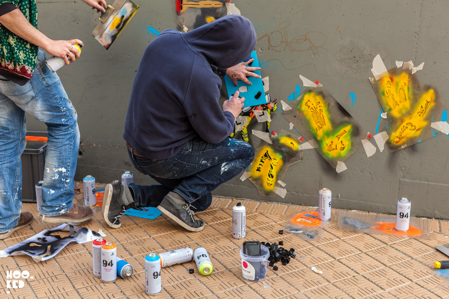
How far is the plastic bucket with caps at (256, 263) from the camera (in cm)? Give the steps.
Edge pixels: (260, 243), (260, 280)
Real span ≈ 23.6 cm
Apparent span = 280 - 243 = 37 px
Focal length ≈ 420 px
Distance from the camera = focal length × real span / apparent span = 420 × 23.6 / 37 = 267.9 cm
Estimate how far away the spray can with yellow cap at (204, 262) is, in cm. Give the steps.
Edge pixels: (197, 247), (208, 274)
Real span ≈ 19.3 cm
Apparent span = √((208 - 197)² + (274 - 247)²) = 29 px
Distance from the camera = focal length × real span / apparent span = 420 × 19.3 / 29 = 279.5 cm
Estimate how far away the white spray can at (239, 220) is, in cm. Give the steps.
Edge pixels: (239, 202), (239, 239)
Real span ≈ 28.3 cm
Apparent span = 239 - 202 = 37 px
Distance from the camera = focal length × real span / apparent span = 420 × 28.3 / 37 = 321.2 cm
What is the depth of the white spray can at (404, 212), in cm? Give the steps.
Edge pixels: (404, 197), (401, 231)
Real span ≈ 27.7 cm
Apparent span = √((404 - 401)² + (231 - 197)²) = 34 px
Distance from the camera = focal length × real span / apparent span = 420 × 27.7 / 34 = 342.2 cm
